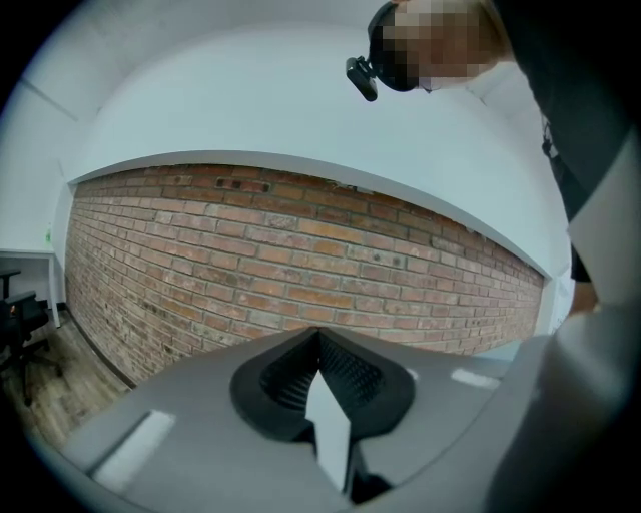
Question: Need depth of the spot at (x=343, y=259) from the camera. Give it in cm.
Answer: 50.9 centimetres.

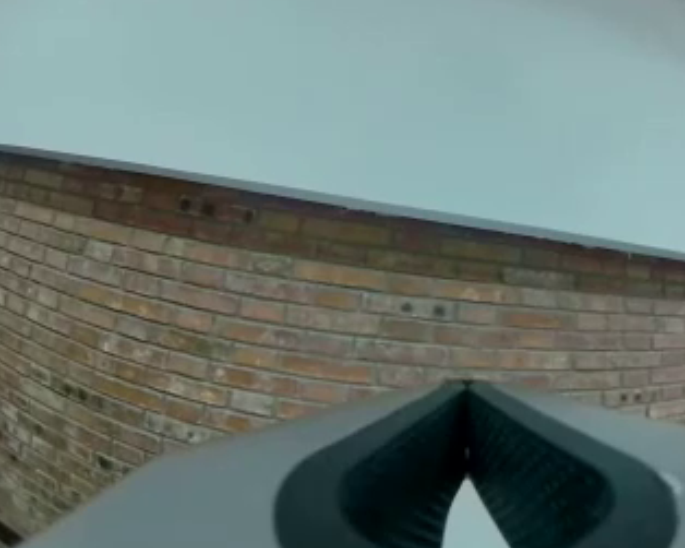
Question: Need depth of the spot at (x=555, y=94) from the camera. Give it in cm.
Answer: 67.1 centimetres.

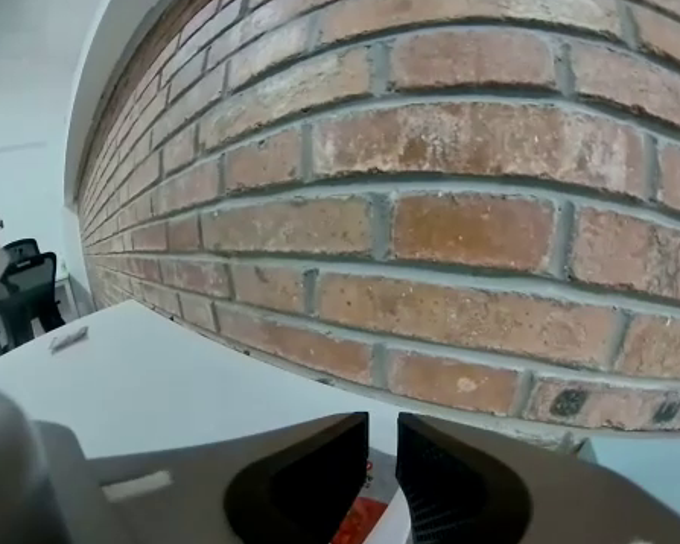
Question: Need depth of the spot at (x=490, y=202) from the camera. Give it in cm.
Answer: 11.6 centimetres.

